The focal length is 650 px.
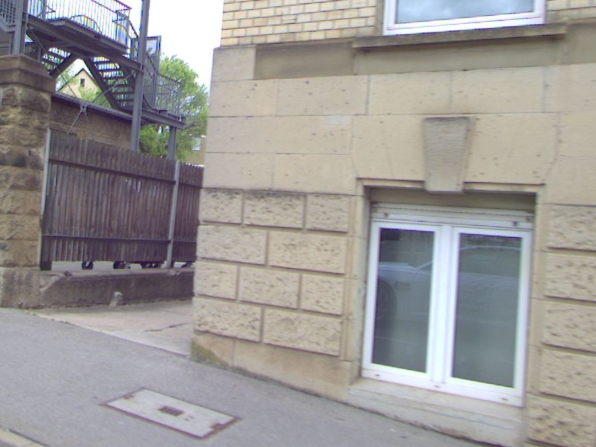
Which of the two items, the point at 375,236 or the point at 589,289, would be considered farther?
the point at 375,236

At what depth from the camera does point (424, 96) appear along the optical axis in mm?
5098

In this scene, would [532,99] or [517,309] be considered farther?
[517,309]

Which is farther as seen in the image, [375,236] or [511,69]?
[375,236]

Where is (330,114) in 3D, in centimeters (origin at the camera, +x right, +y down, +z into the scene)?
(25, -84, 533)

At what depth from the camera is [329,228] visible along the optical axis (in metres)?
5.26

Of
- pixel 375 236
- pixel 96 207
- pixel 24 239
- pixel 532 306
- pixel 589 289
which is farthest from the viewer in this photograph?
pixel 96 207

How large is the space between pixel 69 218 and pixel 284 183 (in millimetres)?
3444

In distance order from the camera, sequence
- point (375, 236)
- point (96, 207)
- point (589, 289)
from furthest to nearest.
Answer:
point (96, 207)
point (375, 236)
point (589, 289)

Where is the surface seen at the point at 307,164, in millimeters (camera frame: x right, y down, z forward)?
(61, -463, 5381)

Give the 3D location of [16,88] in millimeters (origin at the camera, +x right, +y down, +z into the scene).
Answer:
(-3007, -1395, 6563)

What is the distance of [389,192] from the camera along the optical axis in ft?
17.8

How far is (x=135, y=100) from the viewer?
1936cm

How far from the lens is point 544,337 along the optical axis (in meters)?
4.77

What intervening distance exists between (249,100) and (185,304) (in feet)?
15.7

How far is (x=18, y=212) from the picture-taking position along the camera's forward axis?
6685mm

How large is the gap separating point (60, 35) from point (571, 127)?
564 inches

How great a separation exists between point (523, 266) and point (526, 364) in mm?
679

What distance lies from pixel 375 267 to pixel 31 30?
1284 cm

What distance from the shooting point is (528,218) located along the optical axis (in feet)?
16.7

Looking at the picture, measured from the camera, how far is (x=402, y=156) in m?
5.13

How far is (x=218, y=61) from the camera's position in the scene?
5.69 metres

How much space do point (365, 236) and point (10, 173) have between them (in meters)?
3.83
